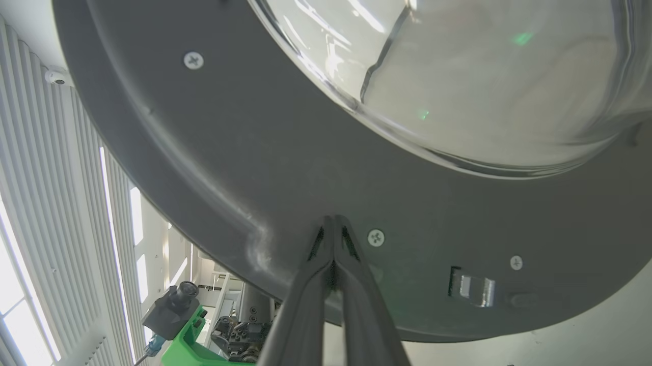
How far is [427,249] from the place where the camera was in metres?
0.109

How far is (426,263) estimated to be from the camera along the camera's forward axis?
10.8 cm

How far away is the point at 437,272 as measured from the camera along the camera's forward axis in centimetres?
10.8

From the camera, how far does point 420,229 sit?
11.1 centimetres
